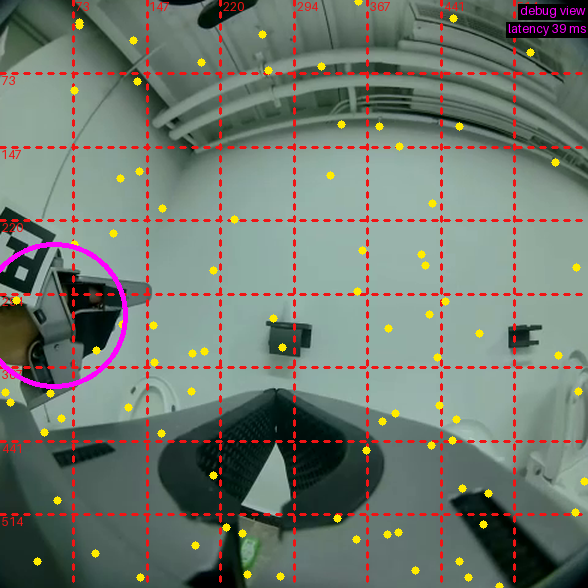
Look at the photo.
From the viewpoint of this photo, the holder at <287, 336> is 72 centimeters away.
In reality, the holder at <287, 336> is 18 centimeters wide.
